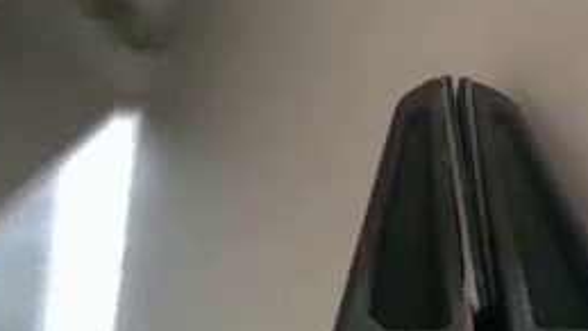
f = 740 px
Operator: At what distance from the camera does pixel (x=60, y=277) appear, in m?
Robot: 0.723 m
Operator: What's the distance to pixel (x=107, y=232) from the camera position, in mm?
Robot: 749 mm
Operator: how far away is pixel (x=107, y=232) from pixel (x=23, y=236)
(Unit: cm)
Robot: 7.3 cm
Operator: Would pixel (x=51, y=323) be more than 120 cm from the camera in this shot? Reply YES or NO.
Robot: NO
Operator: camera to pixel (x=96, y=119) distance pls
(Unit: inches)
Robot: 25.2 in
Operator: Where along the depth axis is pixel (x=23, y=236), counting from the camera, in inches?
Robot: 28.6 in
